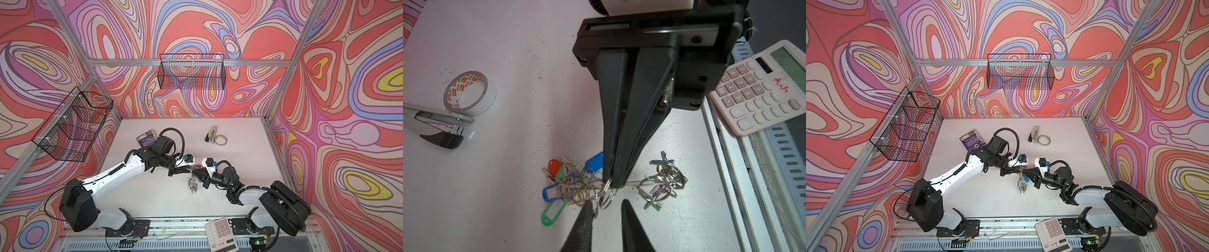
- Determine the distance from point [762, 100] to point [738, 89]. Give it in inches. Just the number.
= 1.5
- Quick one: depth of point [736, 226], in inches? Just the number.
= 8.7
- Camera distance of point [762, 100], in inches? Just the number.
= 9.8
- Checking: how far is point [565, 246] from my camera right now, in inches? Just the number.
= 2.5
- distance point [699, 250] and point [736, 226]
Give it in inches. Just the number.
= 2.6
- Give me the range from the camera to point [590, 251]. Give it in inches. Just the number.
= 3.4
